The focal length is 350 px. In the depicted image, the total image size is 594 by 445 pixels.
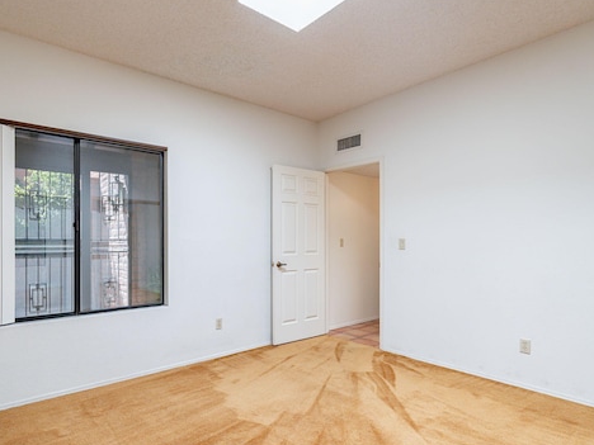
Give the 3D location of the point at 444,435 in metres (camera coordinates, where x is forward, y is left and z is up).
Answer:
(2.22, -0.90, -1.32)

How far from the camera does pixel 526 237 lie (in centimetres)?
306

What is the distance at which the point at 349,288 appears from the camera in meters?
5.04

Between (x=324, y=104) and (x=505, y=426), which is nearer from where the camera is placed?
(x=505, y=426)

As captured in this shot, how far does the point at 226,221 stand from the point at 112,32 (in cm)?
194

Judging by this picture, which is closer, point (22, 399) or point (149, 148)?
point (22, 399)

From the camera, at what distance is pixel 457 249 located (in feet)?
11.4

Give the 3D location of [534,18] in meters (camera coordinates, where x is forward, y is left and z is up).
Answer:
(2.72, -1.67, 1.45)

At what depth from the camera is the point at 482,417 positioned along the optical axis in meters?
2.47

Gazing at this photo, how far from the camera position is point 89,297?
9.09 ft

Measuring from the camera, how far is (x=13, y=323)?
2.34 meters

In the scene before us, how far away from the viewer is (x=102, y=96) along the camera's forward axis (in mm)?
2880

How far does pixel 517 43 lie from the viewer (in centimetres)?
307

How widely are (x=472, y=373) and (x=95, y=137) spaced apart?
3896 millimetres

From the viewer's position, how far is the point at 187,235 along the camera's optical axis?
11.1 feet

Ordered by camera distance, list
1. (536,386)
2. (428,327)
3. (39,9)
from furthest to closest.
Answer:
(428,327)
(536,386)
(39,9)

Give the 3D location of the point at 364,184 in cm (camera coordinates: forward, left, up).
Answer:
(533, -97, 56)

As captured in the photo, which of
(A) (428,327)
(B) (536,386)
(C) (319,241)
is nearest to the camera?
(B) (536,386)

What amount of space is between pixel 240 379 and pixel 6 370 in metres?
1.77

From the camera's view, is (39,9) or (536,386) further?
(536,386)

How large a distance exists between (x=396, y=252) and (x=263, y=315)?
5.38ft

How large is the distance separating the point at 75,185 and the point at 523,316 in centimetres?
385

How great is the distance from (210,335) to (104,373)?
103 cm
